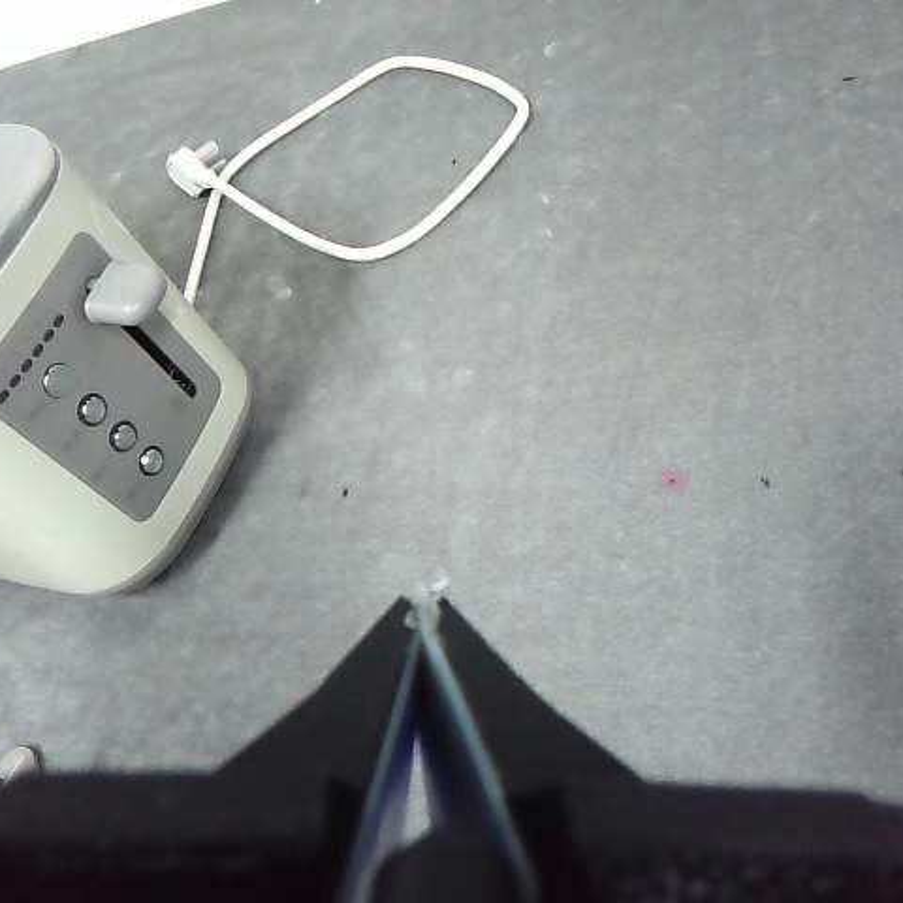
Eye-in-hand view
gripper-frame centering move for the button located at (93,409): 0.144 m to the left, 0.041 m down
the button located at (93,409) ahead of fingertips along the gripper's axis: 0.225 m
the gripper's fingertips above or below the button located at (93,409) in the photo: below
